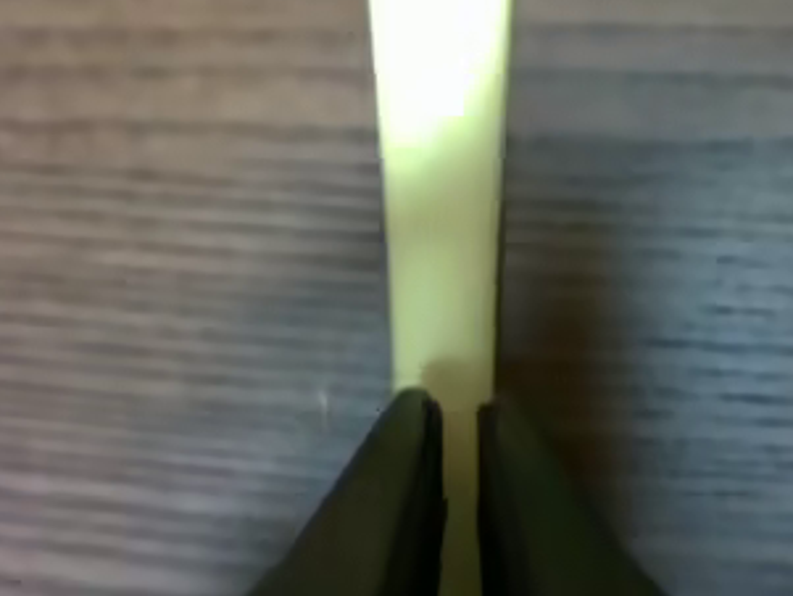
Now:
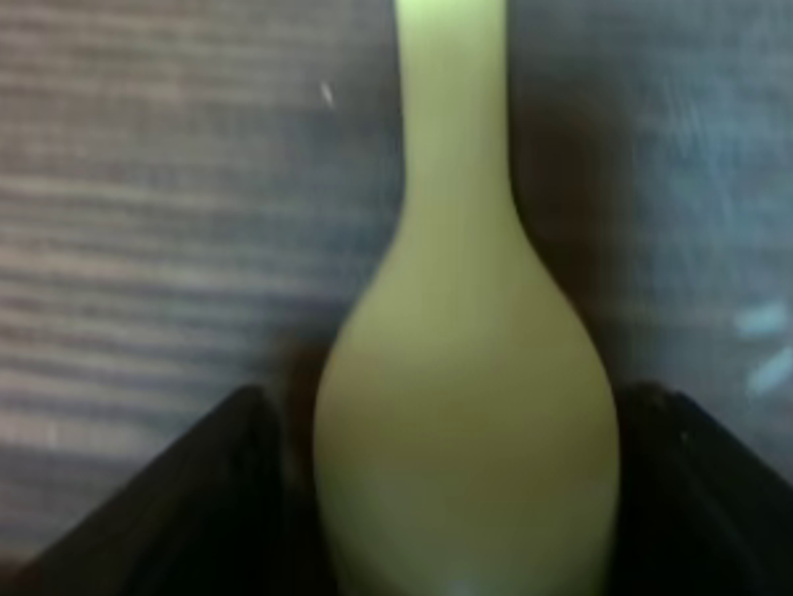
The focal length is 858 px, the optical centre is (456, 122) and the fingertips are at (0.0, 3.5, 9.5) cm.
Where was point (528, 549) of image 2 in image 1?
out of view
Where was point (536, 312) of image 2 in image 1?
out of view
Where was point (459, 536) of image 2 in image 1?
out of view
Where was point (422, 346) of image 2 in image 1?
out of view
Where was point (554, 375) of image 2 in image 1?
out of view
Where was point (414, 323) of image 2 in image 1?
out of view
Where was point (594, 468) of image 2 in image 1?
out of view
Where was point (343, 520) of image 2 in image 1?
out of view
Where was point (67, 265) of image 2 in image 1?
[60, 568]
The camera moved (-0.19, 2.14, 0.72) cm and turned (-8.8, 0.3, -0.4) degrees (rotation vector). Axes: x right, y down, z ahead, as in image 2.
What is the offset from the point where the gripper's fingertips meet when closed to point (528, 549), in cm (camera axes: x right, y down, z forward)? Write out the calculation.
Same point in image 1: out of view, so can't triangulate
Depth by eye ≈ 8.3 cm
Right of the camera = (x − centre x) × depth / focal length = (528 − 456) × 8.3 / 858 = 0.7 cm
Down from the camera = (y − centre y) × depth / focal length = (549 − 122) × 8.3 / 858 = 4.1 cm
From the fingertips = (right, down, depth) − fingertips = (0.7, 4.1, 8.3) − (0.0, 3.5, 9.5) = (0.7, 0.6, -1.2) cm
Is that point where the fingertips would close? yes
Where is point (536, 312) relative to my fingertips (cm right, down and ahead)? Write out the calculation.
Same point in image 1: out of view, so can't triangulate
Depth by eye ≈ 9.3 cm
Right of the camera = (x − centre x) × depth / focal length = (536 − 456) × 9.3 / 858 = 0.9 cm
Down from the camera = (y − centre y) × depth / focal length = (312 − 122) × 9.3 / 858 = 2.1 cm
From the fingertips = (right, down, depth) − fingertips = (0.9, 2.1, 9.3) − (0.0, 3.5, 9.5) = (0.9, -1.4, -0.2) cm
Is that point where the fingertips would close? maybe
